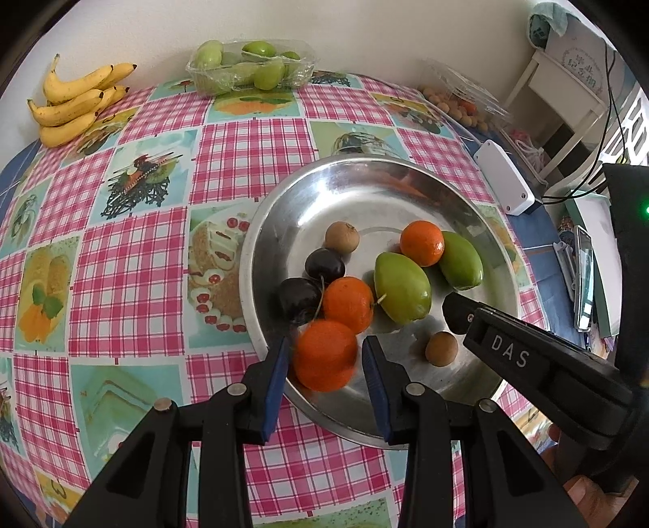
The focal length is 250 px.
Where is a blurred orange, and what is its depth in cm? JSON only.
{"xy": [325, 355], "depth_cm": 10.7}
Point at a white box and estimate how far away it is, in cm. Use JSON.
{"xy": [503, 183], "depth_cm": 26.6}
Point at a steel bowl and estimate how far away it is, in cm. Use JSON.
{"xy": [365, 183], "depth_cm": 21.4}
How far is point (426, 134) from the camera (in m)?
0.296
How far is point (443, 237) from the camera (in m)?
0.192
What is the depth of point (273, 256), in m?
0.170
